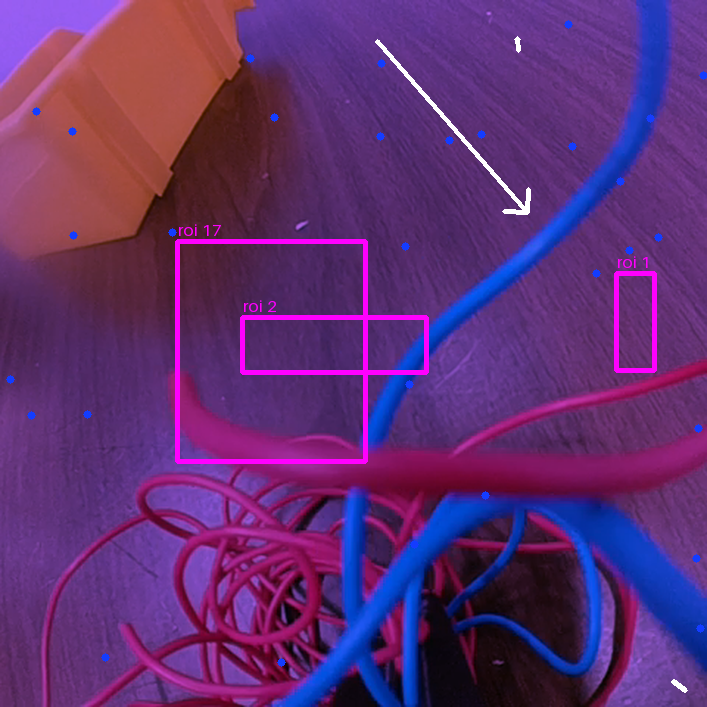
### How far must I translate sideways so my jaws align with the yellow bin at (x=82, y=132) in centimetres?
Left: 12.3 cm.

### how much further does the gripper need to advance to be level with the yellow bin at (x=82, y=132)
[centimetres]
~11.1 cm.

